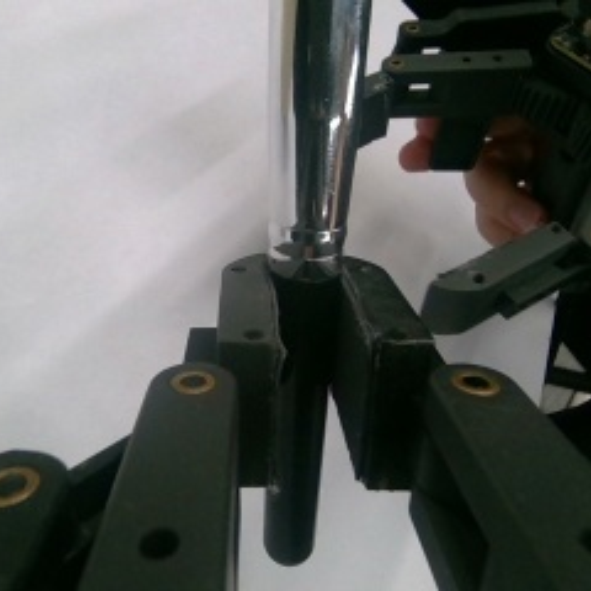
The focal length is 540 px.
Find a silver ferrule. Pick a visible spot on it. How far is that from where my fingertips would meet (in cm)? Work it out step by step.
Where the fingertips would meet: pixel (294, 305), depth ≈ 11.2 cm
Silver ferrule: pixel (321, 28), depth ≈ 7.8 cm
Ahead = object depth - fingertip depth = 7.8 - 11.2 = -3.4 cm
Right of the fingertips ≈ 0.1 cm
Down from the fingertips ≈ -4.1 cm
Total distance = √(ahead² + right² + down²) = √((-3.4)² + 0.1² + (-4.1)²) = 5.3 cm
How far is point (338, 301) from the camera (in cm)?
9.7
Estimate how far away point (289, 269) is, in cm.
9.7
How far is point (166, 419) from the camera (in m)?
0.066
